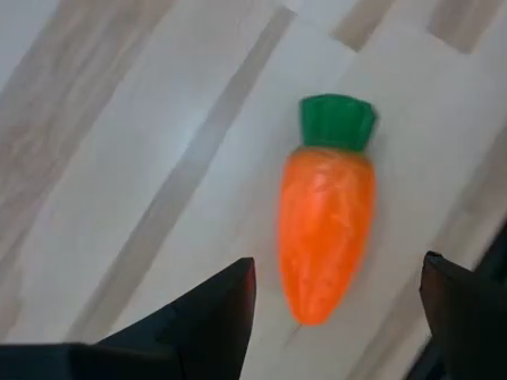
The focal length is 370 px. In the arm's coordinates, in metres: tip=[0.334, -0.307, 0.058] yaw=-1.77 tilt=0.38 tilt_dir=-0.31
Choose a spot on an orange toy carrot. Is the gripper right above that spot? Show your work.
Orange toy carrot: at (327, 192)
Where the gripper would land: (325, 261)
Offset right in the image ≈ 0.000 m
Offset up in the image ≈ 0.025 m
Image right, in the arm's axes = (cos(yaw), sin(yaw)) = (cos(-1.77), sin(-1.77)) = (-0.198, -0.980)
Image up, in the arm's axes = (-sin(yaw), cos(yaw)) = (0.980, -0.198)
Move = offset right × image right + offset up × image up = 0.000 × (-0.198, -0.980) + 0.025 × (0.980, -0.198) = (0.025, -0.005) m
Goal = tip + move = (0.334, -0.307) + (0.025, -0.005) = (0.359, -0.312) m
Length of the move = √(0.025² + (-0.005)²) = 0.025 m
Lined up (within 0.02 m)? 0.025 ≥ 0.02, so no
